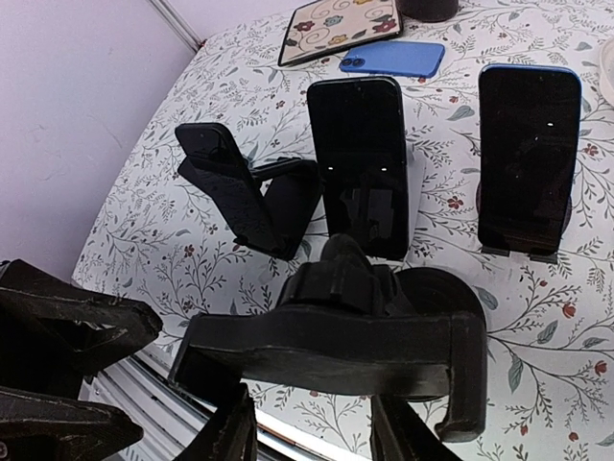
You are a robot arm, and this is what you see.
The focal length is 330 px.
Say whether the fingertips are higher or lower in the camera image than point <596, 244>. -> In the camera image, the fingertips appear lower than point <596, 244>.
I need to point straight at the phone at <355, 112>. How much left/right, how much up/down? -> The alignment correction needed for the phone at <355, 112> in the end effector's frame is 3cm to the right and 7cm up.
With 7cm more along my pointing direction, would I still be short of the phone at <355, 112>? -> Yep
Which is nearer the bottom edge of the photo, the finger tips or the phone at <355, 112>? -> The finger tips are nearer the bottom of the photo than the phone at <355, 112>.
